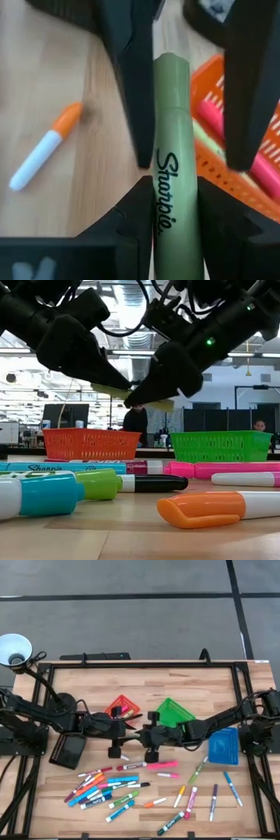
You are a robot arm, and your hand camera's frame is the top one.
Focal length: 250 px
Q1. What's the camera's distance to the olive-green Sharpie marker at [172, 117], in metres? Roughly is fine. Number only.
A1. 0.09

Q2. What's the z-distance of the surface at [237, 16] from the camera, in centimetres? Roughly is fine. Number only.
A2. 10

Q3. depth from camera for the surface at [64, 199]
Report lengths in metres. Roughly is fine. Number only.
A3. 0.18

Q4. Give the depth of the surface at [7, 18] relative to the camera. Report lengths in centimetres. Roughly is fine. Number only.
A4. 26

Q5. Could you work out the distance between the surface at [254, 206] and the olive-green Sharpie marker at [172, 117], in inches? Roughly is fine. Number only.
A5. 5

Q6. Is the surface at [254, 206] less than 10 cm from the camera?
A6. No

